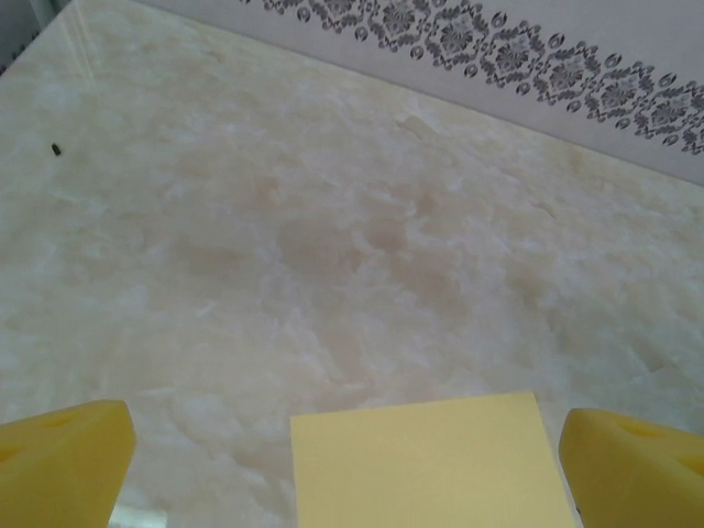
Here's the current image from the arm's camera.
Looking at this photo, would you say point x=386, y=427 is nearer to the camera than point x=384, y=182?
yes

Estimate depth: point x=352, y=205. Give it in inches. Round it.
Maybe 15 in.

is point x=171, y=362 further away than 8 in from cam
yes

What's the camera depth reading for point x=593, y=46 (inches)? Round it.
16 in from the camera.

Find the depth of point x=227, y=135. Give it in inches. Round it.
About 15 in.

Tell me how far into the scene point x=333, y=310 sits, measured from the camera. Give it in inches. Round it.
13 in, roughly.

